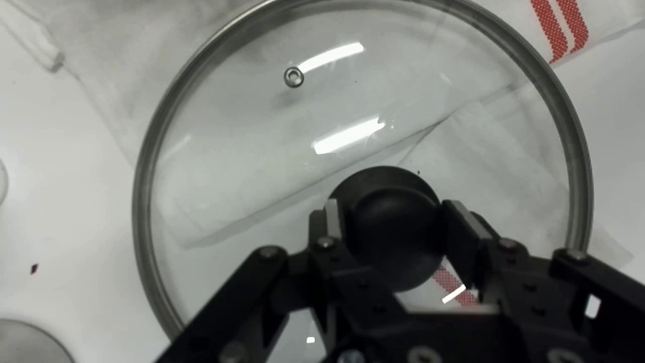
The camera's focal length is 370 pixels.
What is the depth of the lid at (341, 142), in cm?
20.3
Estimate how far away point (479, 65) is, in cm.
21.4
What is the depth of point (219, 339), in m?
0.084
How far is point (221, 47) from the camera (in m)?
0.200
